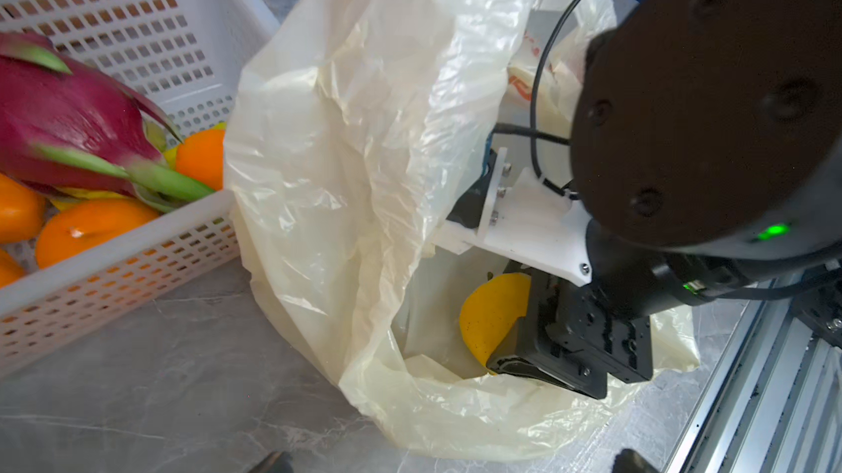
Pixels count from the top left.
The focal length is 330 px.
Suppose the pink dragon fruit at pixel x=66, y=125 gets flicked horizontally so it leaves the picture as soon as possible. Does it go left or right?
Left

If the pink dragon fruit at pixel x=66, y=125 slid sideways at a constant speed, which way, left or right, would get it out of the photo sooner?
Left

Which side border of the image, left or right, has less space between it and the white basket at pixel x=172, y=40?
Left

